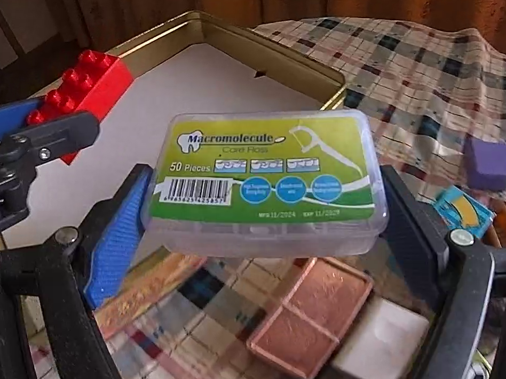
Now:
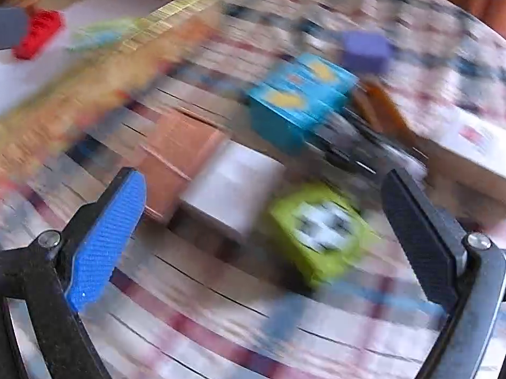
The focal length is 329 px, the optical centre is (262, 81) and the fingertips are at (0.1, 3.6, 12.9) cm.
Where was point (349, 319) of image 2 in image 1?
out of view
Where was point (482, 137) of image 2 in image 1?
out of view
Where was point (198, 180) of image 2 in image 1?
[348, 343]
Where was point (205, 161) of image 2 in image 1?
[353, 321]
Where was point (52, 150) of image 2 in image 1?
[164, 292]
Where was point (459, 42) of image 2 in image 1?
out of view
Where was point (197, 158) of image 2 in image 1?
[343, 317]
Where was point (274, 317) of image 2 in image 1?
out of view
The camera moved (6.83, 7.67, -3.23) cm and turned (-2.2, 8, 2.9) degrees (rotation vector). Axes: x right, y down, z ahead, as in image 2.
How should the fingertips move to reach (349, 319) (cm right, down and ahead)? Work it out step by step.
Same point in image 1: out of view, so can't triangulate
Estimated depth ≈ 12.1 cm
Right of the camera ≈ 4.1 cm
Down from the camera ≈ 11.2 cm
Offset = (right, down, depth) - fingertips = (4.1, 11.2, 12.1) - (0.1, 3.6, 12.9) = (4.0, 7.6, -0.8) cm
Would the fingertips close on that exact spot? no
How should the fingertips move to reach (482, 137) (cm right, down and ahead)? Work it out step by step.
Same point in image 1: out of view, so can't triangulate
Estimated depth ≈ 17.2 cm
Right of the camera ≈ 14.0 cm
Down from the camera ≈ 3.5 cm
Offset = (right, down, depth) - fingertips = (14.0, 3.5, 17.2) - (0.1, 3.6, 12.9) = (13.9, -0.1, 4.3) cm
Would the fingertips close on that exact spot? no
